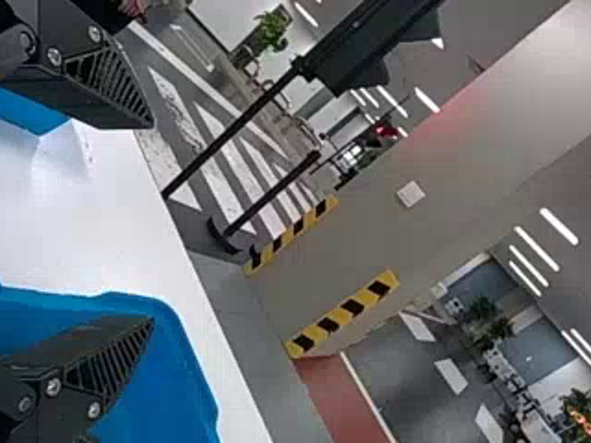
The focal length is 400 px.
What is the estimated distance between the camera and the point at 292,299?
8.284 feet

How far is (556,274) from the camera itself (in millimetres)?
7690

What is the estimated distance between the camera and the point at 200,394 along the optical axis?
1.160ft

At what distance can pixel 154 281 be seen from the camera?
20.88 inches

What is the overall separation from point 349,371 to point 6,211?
3.107m

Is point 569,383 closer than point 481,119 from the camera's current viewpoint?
No

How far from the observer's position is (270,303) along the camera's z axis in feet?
8.519

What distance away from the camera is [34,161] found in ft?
1.619

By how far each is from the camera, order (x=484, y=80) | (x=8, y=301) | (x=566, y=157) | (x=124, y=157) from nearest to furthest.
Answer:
(x=8, y=301) < (x=124, y=157) < (x=566, y=157) < (x=484, y=80)

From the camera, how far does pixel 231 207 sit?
136.14 inches

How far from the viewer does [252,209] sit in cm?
282.1

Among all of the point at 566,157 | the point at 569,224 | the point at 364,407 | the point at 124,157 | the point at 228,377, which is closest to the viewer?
the point at 228,377

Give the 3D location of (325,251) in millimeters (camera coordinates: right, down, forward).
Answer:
(190, 190, 2513)

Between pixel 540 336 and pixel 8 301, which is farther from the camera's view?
pixel 540 336

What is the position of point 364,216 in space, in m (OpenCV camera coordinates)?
(0.422, -0.028, 2.455)

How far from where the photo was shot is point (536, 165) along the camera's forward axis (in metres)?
2.075

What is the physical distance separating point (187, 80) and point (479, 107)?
4227mm

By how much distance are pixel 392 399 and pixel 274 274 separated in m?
1.793

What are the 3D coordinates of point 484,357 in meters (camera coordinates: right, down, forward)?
(5.195, 3.731, 11.003)

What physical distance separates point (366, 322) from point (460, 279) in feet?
32.705

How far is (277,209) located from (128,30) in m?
2.741

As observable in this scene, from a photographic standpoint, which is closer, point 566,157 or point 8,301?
point 8,301

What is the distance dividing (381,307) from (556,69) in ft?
5.492
